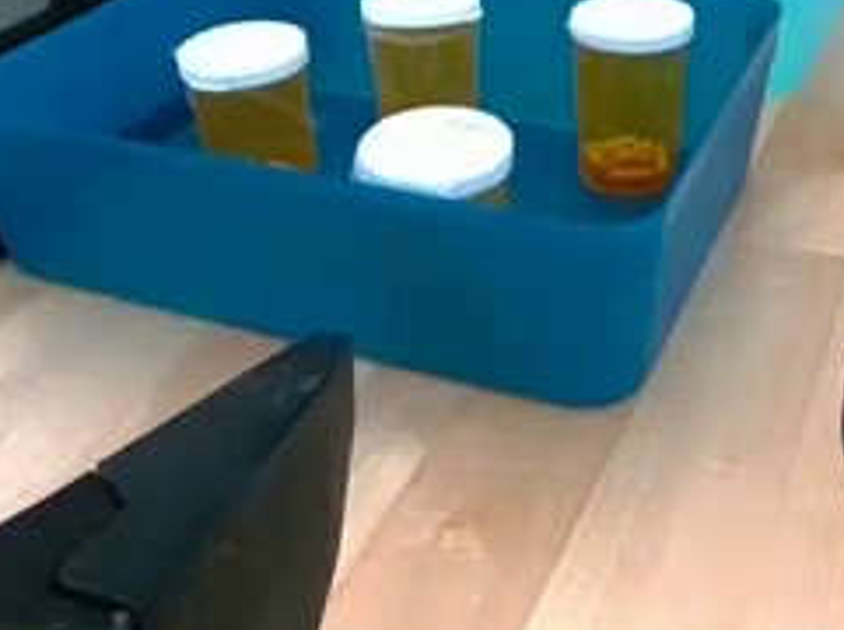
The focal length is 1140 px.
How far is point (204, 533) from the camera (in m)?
0.069
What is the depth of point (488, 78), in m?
0.489
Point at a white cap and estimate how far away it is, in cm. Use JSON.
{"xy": [239, 54], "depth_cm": 39.3}
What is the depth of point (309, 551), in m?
0.091
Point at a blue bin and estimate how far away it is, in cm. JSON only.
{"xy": [520, 295], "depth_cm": 30.9}
